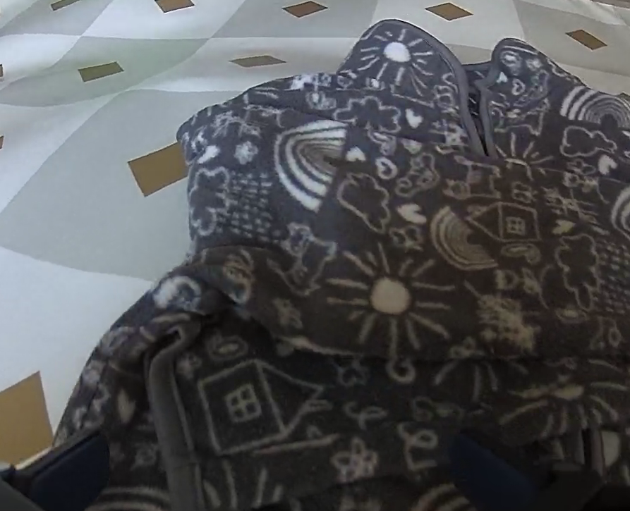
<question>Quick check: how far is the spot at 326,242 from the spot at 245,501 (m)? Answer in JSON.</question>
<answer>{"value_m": 0.113}</answer>
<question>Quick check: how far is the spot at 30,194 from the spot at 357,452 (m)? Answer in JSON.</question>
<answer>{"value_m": 0.257}</answer>
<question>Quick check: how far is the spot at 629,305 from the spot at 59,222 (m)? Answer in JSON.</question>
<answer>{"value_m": 0.302}</answer>
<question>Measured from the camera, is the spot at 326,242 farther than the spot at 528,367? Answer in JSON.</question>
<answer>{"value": true}</answer>
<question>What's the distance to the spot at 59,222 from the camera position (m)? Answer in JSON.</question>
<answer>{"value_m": 0.283}</answer>
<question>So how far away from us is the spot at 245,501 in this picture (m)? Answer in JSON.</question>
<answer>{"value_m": 0.154}</answer>
